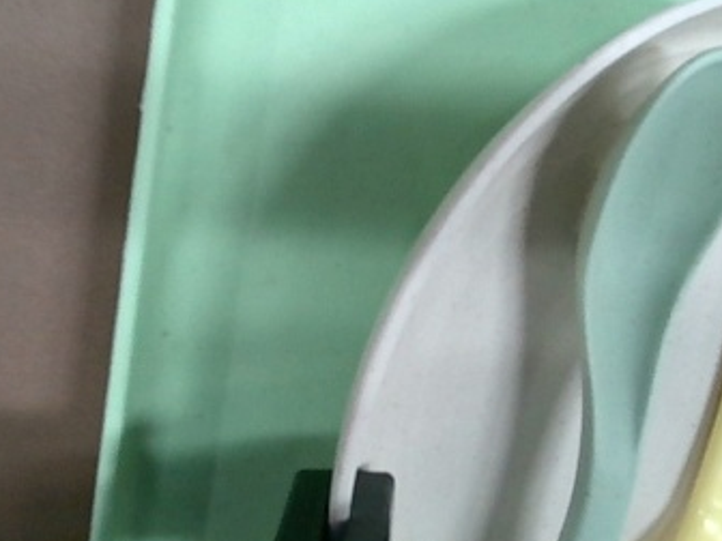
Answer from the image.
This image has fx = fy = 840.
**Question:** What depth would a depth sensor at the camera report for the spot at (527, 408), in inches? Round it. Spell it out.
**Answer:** Seven inches.

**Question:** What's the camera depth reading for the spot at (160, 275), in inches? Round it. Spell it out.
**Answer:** Six inches.

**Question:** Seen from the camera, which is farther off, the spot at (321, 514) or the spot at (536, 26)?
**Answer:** The spot at (536, 26).

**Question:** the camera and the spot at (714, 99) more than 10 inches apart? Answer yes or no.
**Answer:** No.

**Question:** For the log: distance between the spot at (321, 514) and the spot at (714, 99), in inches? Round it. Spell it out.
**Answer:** Four inches.

